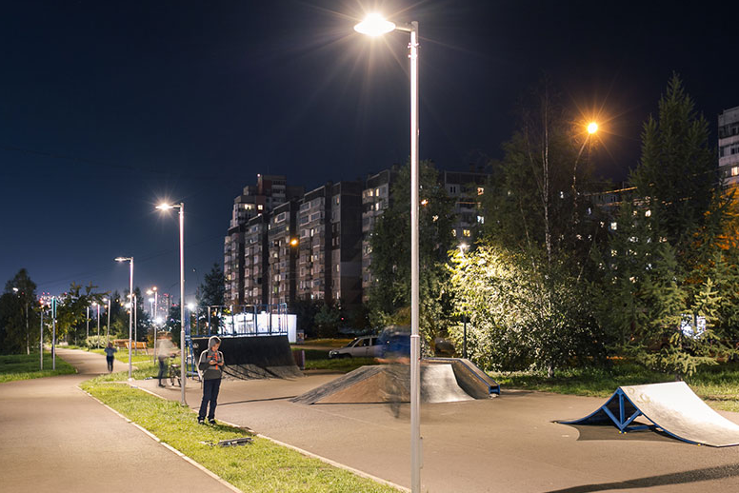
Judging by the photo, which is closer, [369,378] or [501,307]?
[369,378]

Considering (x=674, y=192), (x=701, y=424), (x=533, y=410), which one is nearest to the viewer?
(x=701, y=424)

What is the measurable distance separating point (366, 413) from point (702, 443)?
9008mm

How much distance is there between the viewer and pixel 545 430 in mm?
16014

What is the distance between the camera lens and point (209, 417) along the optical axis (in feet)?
59.1

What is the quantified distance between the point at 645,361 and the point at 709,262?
415 centimetres

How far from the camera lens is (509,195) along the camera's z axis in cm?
3689

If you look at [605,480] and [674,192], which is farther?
[674,192]

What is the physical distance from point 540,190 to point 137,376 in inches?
840

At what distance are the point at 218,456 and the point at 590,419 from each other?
8475 millimetres

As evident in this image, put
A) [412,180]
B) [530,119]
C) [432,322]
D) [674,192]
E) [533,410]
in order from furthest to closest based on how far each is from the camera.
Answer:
[432,322]
[530,119]
[674,192]
[533,410]
[412,180]

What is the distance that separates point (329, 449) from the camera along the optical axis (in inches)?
548

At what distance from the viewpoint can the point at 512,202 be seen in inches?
1447

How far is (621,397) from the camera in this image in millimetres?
15825

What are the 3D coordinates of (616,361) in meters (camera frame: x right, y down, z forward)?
(13.07, 6.07, 38.58)

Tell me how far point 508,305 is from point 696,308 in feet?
24.2

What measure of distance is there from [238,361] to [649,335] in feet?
58.6

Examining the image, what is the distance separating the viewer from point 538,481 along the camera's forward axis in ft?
35.0

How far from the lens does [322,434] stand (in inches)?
631

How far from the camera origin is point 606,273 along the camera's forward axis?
28780 millimetres

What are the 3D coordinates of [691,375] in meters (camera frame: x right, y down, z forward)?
(11.61, 4.65, 26.09)

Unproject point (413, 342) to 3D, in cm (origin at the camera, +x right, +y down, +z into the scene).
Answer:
(52, 113, 873)

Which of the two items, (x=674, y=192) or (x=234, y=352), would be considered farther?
(x=234, y=352)
